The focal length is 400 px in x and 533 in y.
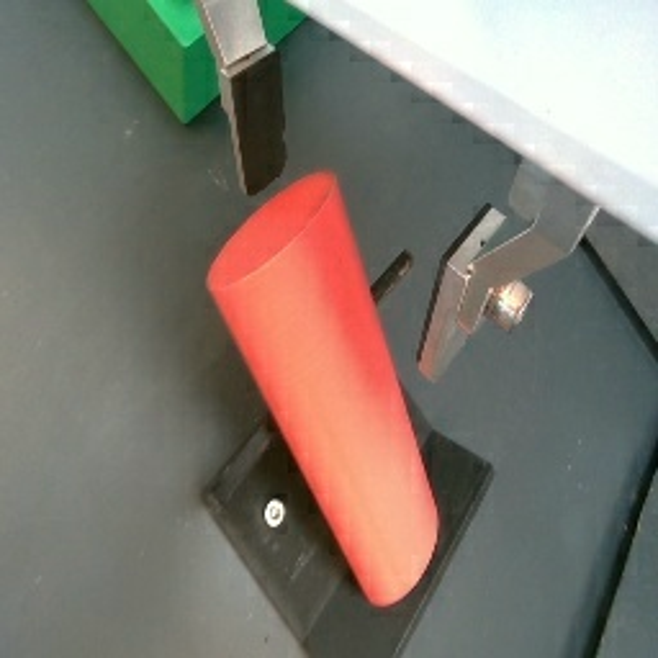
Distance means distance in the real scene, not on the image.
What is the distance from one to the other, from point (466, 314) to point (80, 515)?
0.186 metres

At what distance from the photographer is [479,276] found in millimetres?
110

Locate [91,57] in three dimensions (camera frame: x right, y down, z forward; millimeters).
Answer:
(-139, -123, 240)

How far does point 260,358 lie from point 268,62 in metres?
0.076

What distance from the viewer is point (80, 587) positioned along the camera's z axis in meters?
0.183

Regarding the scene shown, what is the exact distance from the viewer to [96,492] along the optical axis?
19.3cm

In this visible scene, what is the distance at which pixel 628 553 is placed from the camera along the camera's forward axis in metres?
0.278

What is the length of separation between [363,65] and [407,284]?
136mm

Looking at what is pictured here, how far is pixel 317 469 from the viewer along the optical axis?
15.7 cm

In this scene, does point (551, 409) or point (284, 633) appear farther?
point (551, 409)

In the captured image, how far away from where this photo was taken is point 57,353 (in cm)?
20.1

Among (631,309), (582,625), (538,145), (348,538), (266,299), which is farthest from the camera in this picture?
(631,309)

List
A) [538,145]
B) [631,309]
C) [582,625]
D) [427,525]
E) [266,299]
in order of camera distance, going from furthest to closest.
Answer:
[631,309]
[582,625]
[427,525]
[266,299]
[538,145]

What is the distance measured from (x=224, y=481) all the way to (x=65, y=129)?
0.186 metres

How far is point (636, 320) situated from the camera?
34.2cm

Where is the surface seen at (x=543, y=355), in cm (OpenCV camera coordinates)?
(17.0, 1.6, 30.4)

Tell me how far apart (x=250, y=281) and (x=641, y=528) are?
0.320 metres

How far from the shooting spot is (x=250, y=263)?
0.398 feet

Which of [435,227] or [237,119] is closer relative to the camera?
[237,119]

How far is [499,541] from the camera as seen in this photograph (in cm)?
25.8

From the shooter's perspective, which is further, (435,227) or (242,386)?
(435,227)

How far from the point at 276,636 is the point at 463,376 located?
0.557 ft

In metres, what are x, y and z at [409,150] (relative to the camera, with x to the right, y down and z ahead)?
(0.067, -0.102, 0.305)
